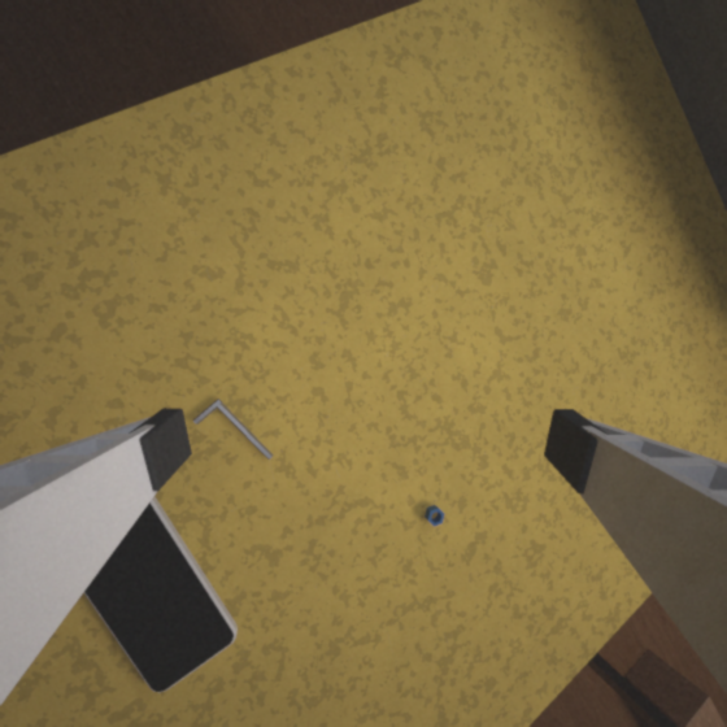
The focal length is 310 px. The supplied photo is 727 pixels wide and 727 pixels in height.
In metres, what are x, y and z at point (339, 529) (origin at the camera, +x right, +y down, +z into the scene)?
(-0.023, 0.155, 0.291)

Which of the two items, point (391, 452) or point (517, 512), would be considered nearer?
point (391, 452)

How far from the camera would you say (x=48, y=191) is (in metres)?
0.24

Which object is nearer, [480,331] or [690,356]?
[480,331]

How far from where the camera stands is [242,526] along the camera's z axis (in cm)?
27.2

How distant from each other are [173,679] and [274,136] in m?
0.47

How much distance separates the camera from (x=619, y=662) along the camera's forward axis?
1361 millimetres

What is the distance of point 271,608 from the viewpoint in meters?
0.28

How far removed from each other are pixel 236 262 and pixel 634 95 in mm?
523

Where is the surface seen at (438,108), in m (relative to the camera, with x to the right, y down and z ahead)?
(0.078, -0.265, 0.323)

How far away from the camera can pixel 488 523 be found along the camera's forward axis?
328 mm

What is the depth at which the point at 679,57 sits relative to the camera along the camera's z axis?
38.5cm

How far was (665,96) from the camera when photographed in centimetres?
39.9

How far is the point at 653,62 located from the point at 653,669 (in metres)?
2.13

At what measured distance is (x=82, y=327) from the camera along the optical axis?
0.25m

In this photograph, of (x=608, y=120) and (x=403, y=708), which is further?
(x=608, y=120)

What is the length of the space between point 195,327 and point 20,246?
0.14m
